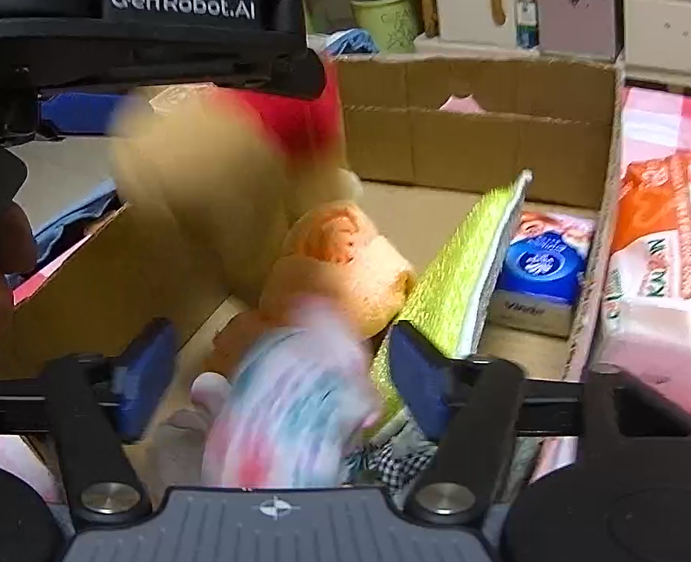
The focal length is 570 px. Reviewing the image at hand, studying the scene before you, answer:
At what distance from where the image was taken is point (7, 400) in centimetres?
8.0

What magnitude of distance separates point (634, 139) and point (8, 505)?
17.76 inches

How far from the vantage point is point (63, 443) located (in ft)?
0.222

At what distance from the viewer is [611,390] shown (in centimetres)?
8.5

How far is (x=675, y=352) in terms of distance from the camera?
0.677 ft

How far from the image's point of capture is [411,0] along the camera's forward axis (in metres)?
1.527

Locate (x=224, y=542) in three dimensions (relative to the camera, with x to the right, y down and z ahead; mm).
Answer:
(-12, 28, 55)

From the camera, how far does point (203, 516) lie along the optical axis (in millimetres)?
58

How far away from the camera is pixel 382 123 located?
344 millimetres

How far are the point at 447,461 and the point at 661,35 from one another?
134.5cm

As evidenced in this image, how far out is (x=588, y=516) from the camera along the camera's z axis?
0.057m

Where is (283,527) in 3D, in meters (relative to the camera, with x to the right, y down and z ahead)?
(-0.006, 0.027, 0.058)

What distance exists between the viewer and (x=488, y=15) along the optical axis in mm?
1346

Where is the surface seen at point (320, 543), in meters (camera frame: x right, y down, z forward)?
(-0.002, 0.028, 0.056)
